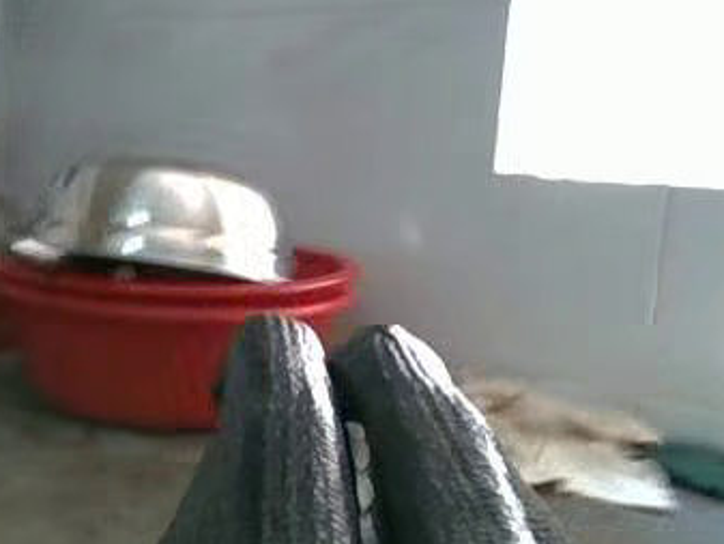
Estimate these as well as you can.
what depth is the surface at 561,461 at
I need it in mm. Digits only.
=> 594
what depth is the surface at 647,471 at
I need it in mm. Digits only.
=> 591
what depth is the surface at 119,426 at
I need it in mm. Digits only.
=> 585
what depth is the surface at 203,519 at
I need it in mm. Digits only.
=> 65
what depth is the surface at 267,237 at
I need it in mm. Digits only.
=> 642
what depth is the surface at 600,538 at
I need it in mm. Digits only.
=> 480
